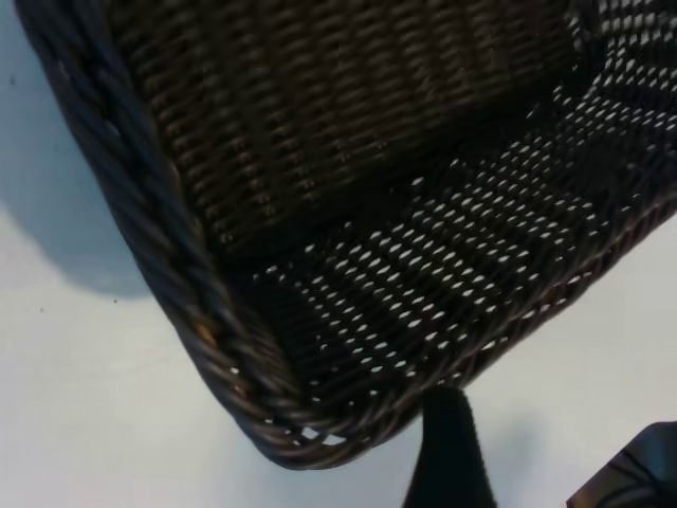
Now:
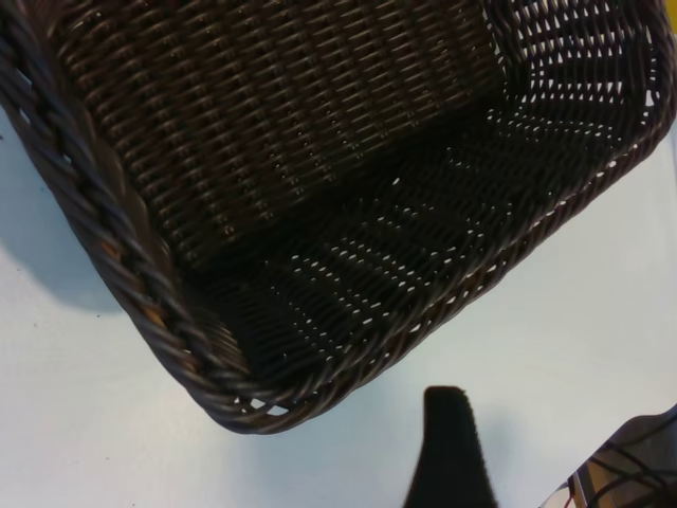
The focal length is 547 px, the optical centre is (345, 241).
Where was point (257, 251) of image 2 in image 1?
[298, 235]
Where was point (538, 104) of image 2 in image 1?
[614, 86]
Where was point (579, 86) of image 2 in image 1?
[662, 71]
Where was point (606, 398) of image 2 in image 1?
[627, 399]
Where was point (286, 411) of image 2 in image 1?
[342, 440]
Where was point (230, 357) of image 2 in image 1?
[279, 374]
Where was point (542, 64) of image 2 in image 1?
[624, 41]
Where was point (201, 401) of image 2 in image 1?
[248, 430]
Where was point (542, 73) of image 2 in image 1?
[622, 51]
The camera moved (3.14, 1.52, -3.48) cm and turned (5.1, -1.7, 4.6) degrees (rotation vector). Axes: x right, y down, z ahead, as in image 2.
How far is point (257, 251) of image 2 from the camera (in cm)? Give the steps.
In image 1: (298, 235)
Lens distortion: small
Corrected for the turn = (298, 235) rotated by (-5.1, 1.7, -4.6) degrees = (316, 287)
Disparity in x = 316 − 257 = 59 px
Pixels from centre = 316 − 345 = -29 px
Depth = (focal length × move right − pixels from centre × move ahead) ÷ disparity = (547 × 3.14 − (-29) × (-3.48)) ÷ 59 = (1717.58 − 100.92) ÷ 59 = 1616.66 ÷ 59 = 27.4 cm
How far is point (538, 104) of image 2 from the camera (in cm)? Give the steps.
In image 1: (614, 86)
Lens distortion: small
Corrected for the turn = (614, 86) rotated by (-5.1, 1.7, -4.6) degrees = (617, 114)
Disparity in x = 617 − 538 = 79 px
Pixels from centre = 617 − 345 = 272 px
Depth = (focal length × move right − pixels from centre × move ahead) ÷ disparity = (547 × 3.14 − 272 × (-3.48)) ÷ 79 = (1717.58 − (-946.56)) ÷ 79 = 2664.14 ÷ 79 = 33.7 cm
